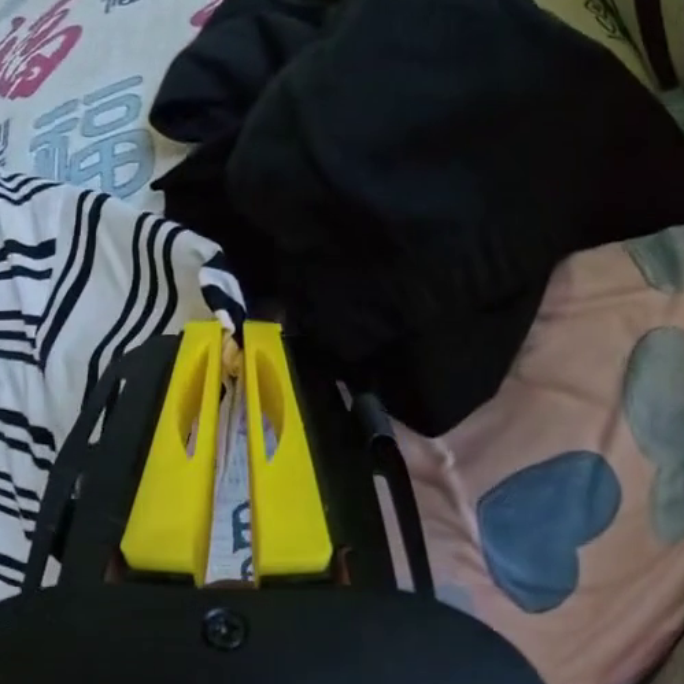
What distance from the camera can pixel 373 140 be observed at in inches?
4.54

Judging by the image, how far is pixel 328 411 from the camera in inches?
3.50

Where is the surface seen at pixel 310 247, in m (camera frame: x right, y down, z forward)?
(-0.011, -0.034, 0.138)

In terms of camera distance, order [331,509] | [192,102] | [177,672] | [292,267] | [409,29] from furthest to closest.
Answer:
[192,102] > [292,267] > [409,29] > [331,509] > [177,672]

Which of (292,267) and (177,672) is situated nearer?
(177,672)

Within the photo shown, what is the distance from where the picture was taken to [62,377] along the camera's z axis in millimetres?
215

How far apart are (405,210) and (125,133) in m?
0.251

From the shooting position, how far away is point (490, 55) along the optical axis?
0.103 m

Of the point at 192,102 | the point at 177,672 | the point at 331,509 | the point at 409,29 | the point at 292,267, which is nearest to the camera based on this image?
the point at 177,672

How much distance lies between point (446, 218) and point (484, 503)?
9.9 centimetres

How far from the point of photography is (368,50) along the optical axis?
108mm

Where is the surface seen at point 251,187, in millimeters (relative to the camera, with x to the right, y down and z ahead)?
(-31, -57, 131)

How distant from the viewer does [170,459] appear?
0.229 feet

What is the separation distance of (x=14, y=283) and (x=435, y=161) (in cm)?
31.0

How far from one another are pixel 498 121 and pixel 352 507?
0.395ft

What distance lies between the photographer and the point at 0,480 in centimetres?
22.2

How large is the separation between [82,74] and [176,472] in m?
0.390

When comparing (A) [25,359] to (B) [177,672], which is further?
(A) [25,359]

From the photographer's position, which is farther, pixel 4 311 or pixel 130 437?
pixel 4 311

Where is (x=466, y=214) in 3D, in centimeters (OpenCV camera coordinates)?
(4.3, -4.1, 12.5)

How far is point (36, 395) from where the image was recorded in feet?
0.721

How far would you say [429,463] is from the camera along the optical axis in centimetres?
15.8

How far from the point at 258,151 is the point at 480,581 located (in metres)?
0.174
